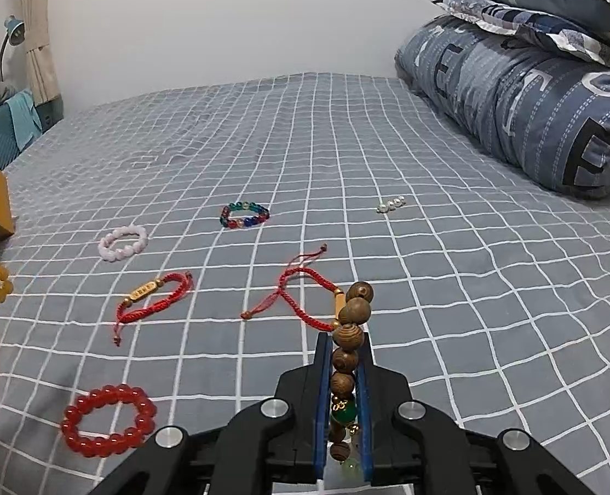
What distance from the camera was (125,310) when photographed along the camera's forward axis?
0.287m

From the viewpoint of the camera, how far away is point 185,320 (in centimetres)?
27.6

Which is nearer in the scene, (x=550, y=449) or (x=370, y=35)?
(x=550, y=449)

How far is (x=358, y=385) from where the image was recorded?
8.4cm

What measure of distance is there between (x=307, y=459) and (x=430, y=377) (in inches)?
7.31

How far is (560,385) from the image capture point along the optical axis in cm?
18.7

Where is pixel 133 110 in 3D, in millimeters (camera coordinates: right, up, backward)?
(-621, 485, -1019)

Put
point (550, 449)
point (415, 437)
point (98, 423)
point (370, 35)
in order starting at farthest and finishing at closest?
1. point (370, 35)
2. point (98, 423)
3. point (550, 449)
4. point (415, 437)

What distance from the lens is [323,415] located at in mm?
73

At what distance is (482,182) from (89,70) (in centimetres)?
147.3

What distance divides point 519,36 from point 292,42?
0.811 metres

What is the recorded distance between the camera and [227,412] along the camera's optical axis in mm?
207

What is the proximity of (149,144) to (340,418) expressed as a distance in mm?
875

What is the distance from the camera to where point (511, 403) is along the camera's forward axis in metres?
0.189

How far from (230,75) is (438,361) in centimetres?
121.5

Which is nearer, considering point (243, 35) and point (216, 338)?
point (216, 338)

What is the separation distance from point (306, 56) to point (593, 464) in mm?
1289

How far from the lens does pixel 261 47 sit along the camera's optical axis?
1064 mm

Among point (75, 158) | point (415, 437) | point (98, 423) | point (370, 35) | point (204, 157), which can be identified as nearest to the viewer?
point (415, 437)

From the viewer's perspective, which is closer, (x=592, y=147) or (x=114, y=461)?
(x=114, y=461)

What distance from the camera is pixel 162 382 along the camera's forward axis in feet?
0.744

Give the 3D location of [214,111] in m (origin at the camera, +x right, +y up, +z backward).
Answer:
(-0.285, 0.413, -0.951)

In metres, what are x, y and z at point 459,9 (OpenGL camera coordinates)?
(0.392, 0.658, -0.676)
